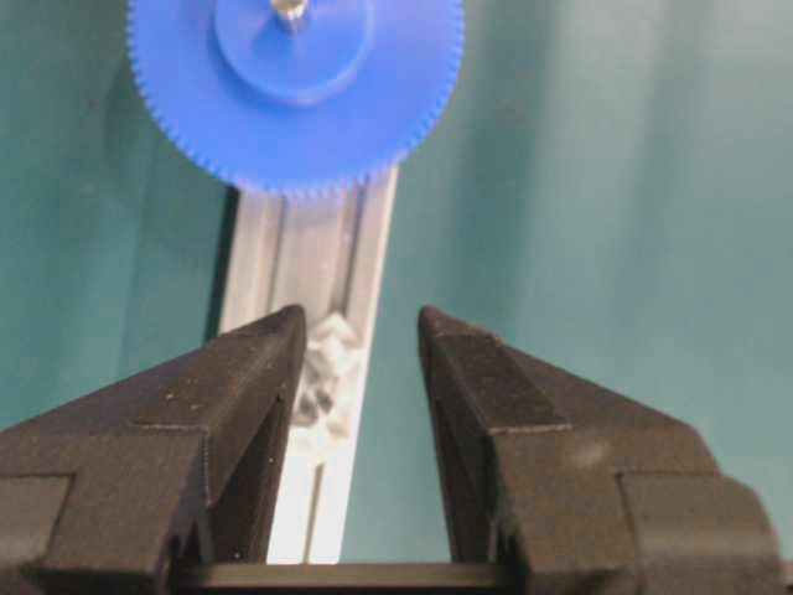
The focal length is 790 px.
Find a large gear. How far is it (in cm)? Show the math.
Pixel: (312, 108)
Edge pixels: (144, 97), (449, 97)
Size in the image = 449 - 144 = 305 px
Physical size ~ 11.8 cm
Distance = focal length * physical size / size in the image = 790 * 11.8 / 305 = 30.6 cm
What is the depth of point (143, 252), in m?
0.34
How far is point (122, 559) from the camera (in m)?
0.08
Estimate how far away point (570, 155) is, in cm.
35.3
